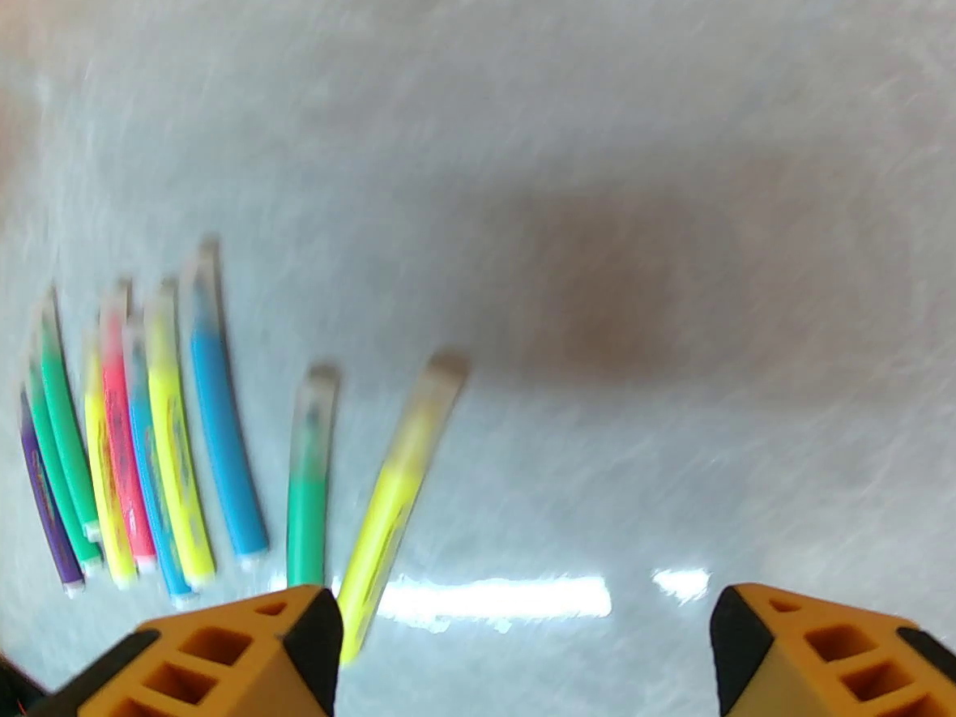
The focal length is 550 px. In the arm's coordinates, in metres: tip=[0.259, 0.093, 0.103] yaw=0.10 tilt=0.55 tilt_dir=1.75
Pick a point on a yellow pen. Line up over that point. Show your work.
Yellow pen: pixel (395, 487)
Spot straight below the gripper: (533, 489)
Gap right in the image ≈ -0.051 m
Gap up in the image ≈ -0.001 m
Image right, in the arm's axes = (cos(yaw), sin(yaw)) = (cos(0.10), sin(0.10)) = (0.995, 0.100)
Image up, in the arm's axes = (-sin(yaw), cos(yaw)) = (-0.100, 0.995)
Move = gap right × image right + gap up × image up = -0.051 × (0.995, 0.100) + (-0.001) × (-0.100, 0.995) = (-0.051, -0.006) m
Target = tip + move = (0.259, 0.093) + (-0.051, -0.006) = (0.208, 0.087) m
Length of the move = √((-0.051)² + (-0.006)²) = 0.051 m
Lined up before the move (within 0.02 m)? 0.051 ≥ 0.02, so no
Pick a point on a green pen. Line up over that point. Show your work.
Green pen: pixel (306, 503)
Spot straight below the gripper: (533, 489)
Gap right in the image ≈ -0.088 m
Gap up in the image ≈ -0.009 m
Image right, in the arm's axes = (cos(yaw), sin(yaw)) = (cos(0.10), sin(0.10)) = (0.995, 0.100)
Image up, in the arm's axes = (-sin(yaw), cos(yaw)) = (-0.100, 0.995)
Move = gap right × image right + gap up × image up = -0.088 × (0.995, 0.100) + (-0.009) × (-0.100, 0.995) = (-0.087, -0.018) m
Target = tip + move = (0.259, 0.093) + (-0.087, -0.018) = (0.172, 0.075) m
Length of the move = √((-0.087)² + (-0.018)²) = 0.089 m
Lined up before the move (within 0.02 m)? 0.089 ≥ 0.02, so no
